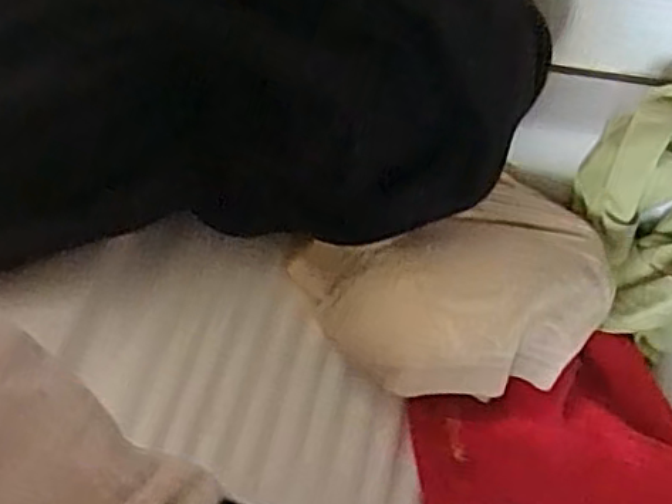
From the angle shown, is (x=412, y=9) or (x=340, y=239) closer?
(x=412, y=9)

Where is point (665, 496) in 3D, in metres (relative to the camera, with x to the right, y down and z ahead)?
(0.167, 0.123, 0.418)

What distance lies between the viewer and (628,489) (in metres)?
0.42

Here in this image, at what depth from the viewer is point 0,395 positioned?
30.7 cm

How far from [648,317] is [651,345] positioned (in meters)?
0.04

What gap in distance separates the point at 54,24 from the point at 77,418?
24.2 cm

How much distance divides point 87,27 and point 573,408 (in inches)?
13.12

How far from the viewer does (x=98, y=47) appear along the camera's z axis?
0.45 m

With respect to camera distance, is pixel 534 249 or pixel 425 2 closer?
pixel 425 2

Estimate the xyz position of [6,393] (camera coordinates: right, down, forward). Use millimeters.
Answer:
(-120, 51, 309)

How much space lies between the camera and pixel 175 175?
461 mm

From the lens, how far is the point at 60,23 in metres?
0.46

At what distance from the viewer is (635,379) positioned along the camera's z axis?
18.84 inches

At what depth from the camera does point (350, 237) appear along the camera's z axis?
0.46 m

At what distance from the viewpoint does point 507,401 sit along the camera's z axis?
437mm

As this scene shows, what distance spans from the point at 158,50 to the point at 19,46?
0.09 m

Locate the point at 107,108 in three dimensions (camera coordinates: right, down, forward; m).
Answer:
(-0.124, -0.079, 0.454)

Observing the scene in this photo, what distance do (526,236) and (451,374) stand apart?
94mm

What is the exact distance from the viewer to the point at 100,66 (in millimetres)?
450

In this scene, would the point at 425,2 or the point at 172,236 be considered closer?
the point at 425,2

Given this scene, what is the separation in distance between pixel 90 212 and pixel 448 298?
0.20 metres
